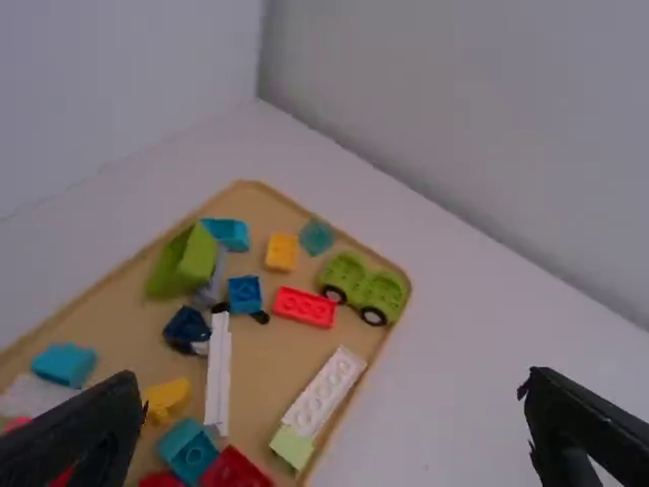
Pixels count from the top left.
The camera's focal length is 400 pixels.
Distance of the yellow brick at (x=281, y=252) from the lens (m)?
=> 0.446 meters
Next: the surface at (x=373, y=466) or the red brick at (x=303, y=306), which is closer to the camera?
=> the surface at (x=373, y=466)
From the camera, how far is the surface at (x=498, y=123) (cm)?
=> 51.6 centimeters
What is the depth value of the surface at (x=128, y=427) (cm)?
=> 8.8 centimeters
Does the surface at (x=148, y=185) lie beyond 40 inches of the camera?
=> no
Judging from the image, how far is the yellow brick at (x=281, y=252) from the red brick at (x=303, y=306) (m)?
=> 0.068 meters
